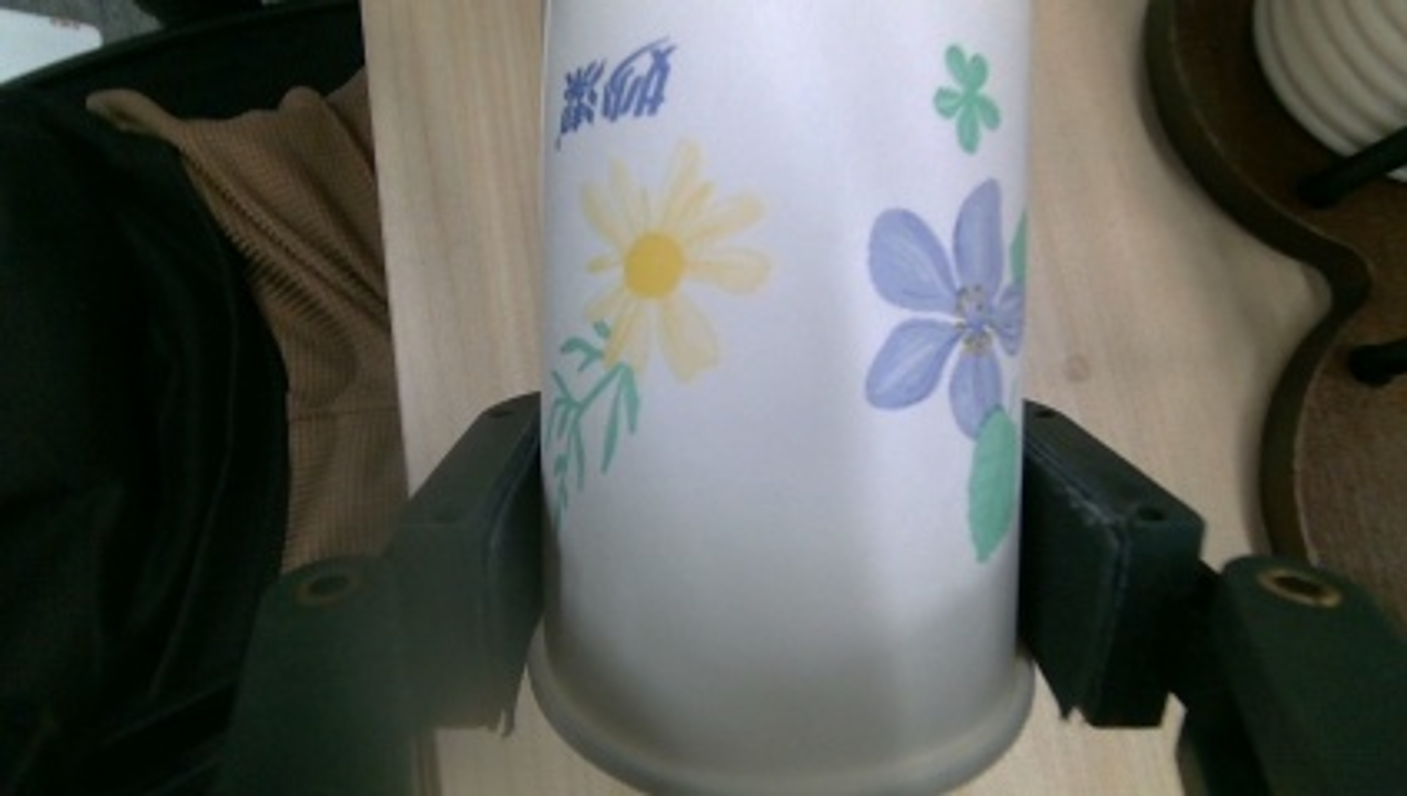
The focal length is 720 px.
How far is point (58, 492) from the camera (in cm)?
18.0
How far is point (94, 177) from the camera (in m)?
0.238
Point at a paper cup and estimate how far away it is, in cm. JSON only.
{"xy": [778, 655], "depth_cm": 5.5}
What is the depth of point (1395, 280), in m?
0.144
